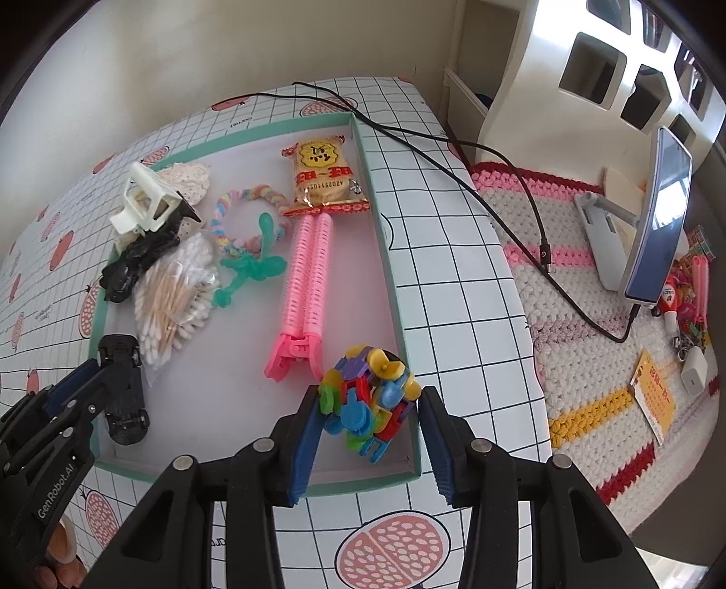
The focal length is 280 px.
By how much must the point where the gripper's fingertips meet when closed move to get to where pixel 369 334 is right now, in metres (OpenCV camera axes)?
(-0.001, -0.028, 0.038)

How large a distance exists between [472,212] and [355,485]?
21.0 cm

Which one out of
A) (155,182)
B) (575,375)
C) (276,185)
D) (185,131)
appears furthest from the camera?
(185,131)

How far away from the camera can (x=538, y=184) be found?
8.67 inches

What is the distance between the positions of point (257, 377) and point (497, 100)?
27.9 centimetres

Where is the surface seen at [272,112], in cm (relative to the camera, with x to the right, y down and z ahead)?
(-12.4, -26.7, 27.0)

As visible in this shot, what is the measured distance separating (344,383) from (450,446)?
1.75 inches

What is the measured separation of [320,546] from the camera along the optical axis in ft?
0.410

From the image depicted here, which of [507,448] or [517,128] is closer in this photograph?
[507,448]

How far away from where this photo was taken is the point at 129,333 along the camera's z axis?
165mm

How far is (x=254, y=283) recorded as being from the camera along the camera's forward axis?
0.586ft

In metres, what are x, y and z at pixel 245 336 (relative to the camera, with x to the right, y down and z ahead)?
(-0.078, 0.011, 0.166)

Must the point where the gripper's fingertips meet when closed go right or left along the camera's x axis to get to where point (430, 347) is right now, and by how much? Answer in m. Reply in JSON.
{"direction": "right", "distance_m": 0.037}

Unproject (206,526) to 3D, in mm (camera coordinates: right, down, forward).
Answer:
(-42, 53, 48)

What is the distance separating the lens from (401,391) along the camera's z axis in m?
0.098

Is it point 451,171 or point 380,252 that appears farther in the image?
point 451,171

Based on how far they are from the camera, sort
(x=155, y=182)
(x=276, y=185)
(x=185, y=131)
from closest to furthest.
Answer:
1. (x=155, y=182)
2. (x=276, y=185)
3. (x=185, y=131)

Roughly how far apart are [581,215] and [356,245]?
242mm

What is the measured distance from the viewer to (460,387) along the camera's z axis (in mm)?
160

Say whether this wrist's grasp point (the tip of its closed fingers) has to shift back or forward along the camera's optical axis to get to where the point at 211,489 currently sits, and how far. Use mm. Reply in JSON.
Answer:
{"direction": "back", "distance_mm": 72}

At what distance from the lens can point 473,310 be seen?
17.7 cm

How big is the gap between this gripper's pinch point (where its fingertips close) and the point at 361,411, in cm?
4.0

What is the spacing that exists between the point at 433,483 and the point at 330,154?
23.7 centimetres

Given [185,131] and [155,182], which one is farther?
[185,131]

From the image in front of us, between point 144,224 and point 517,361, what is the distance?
0.280m

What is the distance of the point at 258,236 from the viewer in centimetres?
17.9

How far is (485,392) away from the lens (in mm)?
158
